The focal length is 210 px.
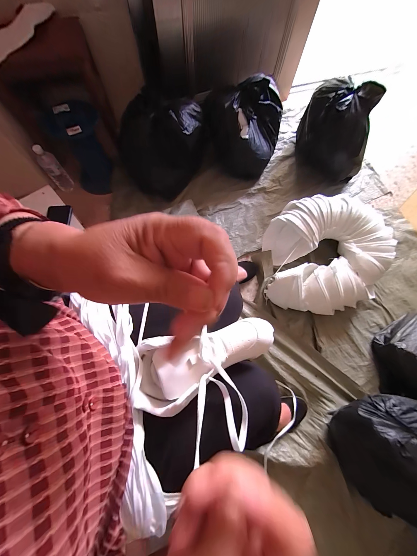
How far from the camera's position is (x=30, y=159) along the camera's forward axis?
2.657ft

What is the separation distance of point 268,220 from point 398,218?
665 mm

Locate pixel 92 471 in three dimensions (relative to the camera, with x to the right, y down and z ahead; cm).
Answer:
(-12.5, 20.9, 22.2)

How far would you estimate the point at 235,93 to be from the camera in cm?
86.2

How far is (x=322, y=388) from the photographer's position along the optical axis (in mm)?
737

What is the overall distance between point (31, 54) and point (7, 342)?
3.506 ft

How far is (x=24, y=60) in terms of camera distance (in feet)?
2.333

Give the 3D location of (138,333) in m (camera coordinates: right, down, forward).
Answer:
(-0.113, 0.090, 0.333)

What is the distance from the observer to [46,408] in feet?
0.562

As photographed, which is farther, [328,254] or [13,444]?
[328,254]

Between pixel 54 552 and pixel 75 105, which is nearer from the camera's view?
pixel 54 552

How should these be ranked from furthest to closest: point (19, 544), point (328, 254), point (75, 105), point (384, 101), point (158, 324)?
point (384, 101) → point (328, 254) → point (75, 105) → point (158, 324) → point (19, 544)

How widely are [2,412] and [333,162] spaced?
1.307m

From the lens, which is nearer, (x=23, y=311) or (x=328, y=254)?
(x=23, y=311)

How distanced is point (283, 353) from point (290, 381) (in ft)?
0.320

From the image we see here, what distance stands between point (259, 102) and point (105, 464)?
124.1 centimetres

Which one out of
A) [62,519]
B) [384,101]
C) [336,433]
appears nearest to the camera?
[62,519]

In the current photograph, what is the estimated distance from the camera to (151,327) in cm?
35.5

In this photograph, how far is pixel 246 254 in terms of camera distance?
0.925 meters

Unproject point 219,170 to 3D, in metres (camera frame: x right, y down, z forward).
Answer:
(0.057, -0.543, 1.040)

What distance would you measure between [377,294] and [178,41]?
1403 millimetres

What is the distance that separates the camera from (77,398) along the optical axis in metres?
0.207

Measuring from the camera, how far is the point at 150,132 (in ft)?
2.729
